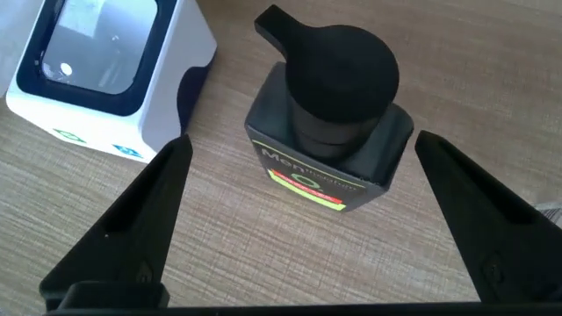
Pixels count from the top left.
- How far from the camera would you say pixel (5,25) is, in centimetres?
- 23.4 centimetres or so.
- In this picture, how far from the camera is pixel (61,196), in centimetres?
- That's 20.8 centimetres.
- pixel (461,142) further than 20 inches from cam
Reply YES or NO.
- NO
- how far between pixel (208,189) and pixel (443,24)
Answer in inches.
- That's roughly 9.2 inches.
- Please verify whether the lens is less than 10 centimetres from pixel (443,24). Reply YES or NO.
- NO
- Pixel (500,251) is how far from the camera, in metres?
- Close to 0.077 metres.
